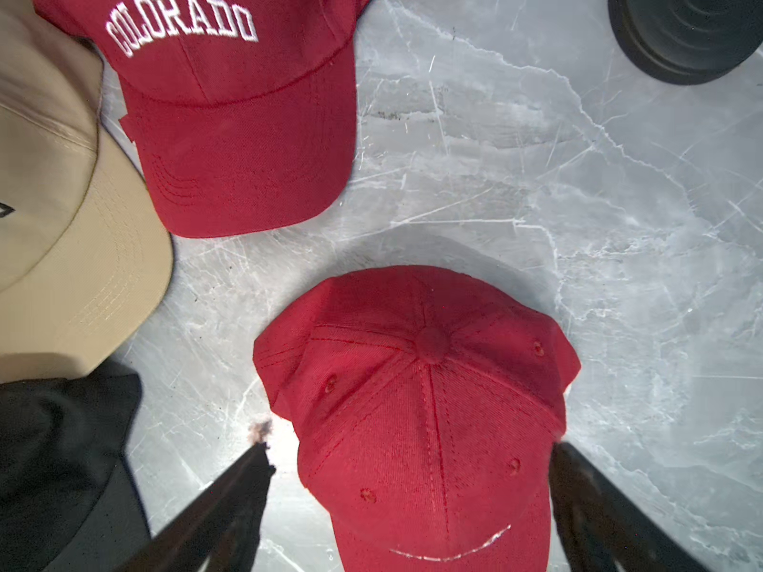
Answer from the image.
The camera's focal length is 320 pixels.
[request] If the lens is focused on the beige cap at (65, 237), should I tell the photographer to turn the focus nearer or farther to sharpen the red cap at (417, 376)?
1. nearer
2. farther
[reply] 1. nearer
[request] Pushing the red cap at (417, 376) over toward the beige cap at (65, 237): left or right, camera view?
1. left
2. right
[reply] 1. left
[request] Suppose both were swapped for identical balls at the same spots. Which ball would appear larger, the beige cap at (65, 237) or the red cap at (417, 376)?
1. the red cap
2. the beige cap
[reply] 1. the red cap
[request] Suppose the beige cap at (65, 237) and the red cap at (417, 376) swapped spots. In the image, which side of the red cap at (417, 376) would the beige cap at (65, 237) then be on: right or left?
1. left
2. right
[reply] 2. right
